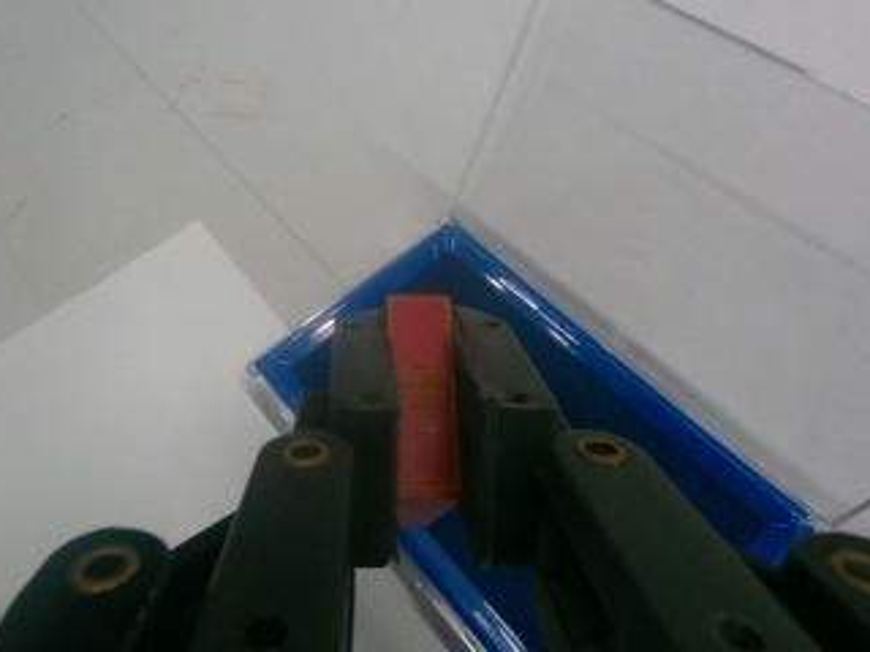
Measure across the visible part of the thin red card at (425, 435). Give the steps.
True size ≈ 4.0 cm
Edge pixels: (418, 293), (430, 521)
Apparent size = √((430 − 418)² + (521 − 293)²) = 228 px
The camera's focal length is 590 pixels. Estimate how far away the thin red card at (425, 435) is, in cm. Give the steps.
Distance = focal length × true size ÷ apparent size = 590 × 4.0 ÷ 228 = 10.4 cm
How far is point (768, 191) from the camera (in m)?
0.217
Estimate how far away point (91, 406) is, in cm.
19.8
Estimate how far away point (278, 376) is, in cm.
17.8
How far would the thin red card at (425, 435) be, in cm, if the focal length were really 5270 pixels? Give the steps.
Distance = focal length × true size ÷ apparent size = 5270 × 4.0 ÷ 228 = 92.5 cm
